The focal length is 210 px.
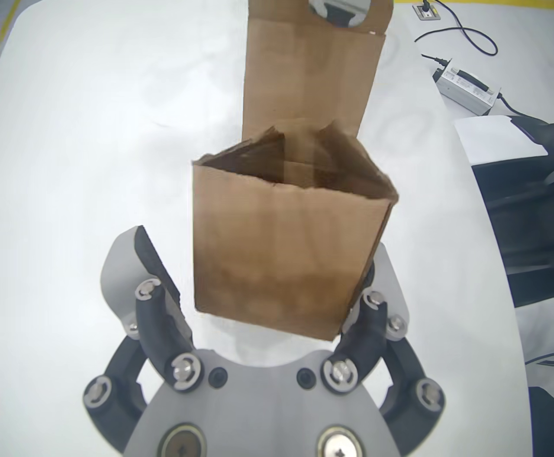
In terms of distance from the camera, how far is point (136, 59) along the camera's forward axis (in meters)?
0.239

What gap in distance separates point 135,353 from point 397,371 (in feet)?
0.326

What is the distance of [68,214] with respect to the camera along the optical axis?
202 millimetres

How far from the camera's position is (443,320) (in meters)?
0.167

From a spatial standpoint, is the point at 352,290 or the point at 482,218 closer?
the point at 352,290

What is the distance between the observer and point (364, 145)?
0.204 meters

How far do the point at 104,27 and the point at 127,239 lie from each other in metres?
0.368

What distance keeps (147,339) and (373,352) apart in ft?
0.249

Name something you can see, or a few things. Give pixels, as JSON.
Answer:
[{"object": "brown corrugated cardboard carton", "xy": [285, 260]}]

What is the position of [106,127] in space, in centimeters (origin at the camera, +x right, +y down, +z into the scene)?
(-17.8, -11.8, 22.2)

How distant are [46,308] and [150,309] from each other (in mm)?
204

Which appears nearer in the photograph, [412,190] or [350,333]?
[350,333]

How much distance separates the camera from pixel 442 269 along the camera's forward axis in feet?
0.578

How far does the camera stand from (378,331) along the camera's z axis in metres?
0.073

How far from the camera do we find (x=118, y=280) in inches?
3.08

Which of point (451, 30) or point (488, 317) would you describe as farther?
point (451, 30)

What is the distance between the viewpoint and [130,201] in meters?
0.202

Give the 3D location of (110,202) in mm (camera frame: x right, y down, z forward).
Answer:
(-155, -30, 202)
